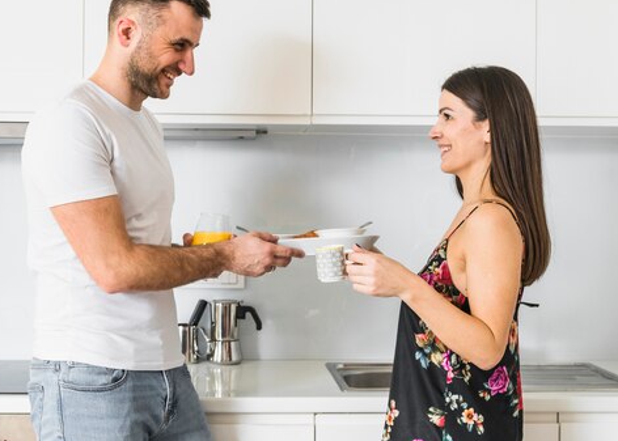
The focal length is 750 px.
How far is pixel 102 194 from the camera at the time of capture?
1357 millimetres

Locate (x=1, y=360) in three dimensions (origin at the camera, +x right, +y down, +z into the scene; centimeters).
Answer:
(-94, 43, 228)

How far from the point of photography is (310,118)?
2018 mm

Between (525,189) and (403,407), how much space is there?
19.0 inches

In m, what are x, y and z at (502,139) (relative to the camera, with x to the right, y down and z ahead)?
(0.37, -0.15, 1.45)

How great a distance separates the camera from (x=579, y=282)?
2404 millimetres

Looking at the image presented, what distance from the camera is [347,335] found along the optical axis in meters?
2.37

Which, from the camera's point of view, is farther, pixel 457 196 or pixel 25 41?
pixel 457 196

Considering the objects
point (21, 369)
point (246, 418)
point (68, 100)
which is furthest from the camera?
point (21, 369)

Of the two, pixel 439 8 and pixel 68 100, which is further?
pixel 439 8

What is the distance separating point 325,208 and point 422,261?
1.14 ft

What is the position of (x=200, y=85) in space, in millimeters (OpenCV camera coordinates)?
(-285, -356, 1987)

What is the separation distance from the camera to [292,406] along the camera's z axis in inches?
70.1

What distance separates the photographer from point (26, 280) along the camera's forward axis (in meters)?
2.31

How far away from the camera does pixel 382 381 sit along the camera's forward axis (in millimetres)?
2233

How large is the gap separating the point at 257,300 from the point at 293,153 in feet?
1.55

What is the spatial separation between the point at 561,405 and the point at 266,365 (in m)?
0.83

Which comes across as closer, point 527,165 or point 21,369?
point 527,165

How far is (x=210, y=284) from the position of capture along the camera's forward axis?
91.3 inches

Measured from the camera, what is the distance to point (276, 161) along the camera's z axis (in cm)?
236

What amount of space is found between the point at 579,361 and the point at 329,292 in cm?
81

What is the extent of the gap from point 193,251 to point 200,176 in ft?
2.80

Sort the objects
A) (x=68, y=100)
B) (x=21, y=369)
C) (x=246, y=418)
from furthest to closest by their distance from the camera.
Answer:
(x=21, y=369), (x=246, y=418), (x=68, y=100)
